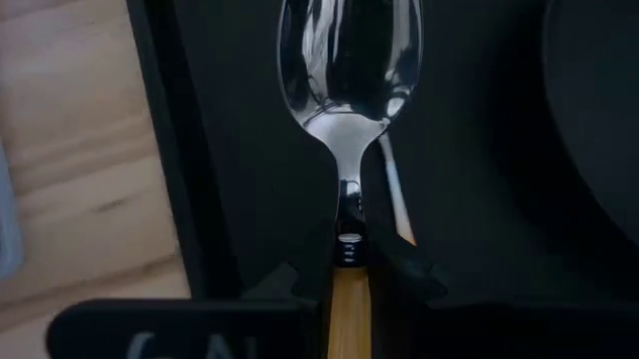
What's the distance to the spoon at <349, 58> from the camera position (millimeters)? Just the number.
93
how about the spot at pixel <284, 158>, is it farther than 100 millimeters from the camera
yes
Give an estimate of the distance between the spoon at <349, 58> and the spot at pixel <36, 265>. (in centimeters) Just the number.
19.7
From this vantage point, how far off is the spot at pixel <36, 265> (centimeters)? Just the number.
17.4
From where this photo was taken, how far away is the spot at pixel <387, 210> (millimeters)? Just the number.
186
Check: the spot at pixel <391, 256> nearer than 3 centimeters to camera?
no
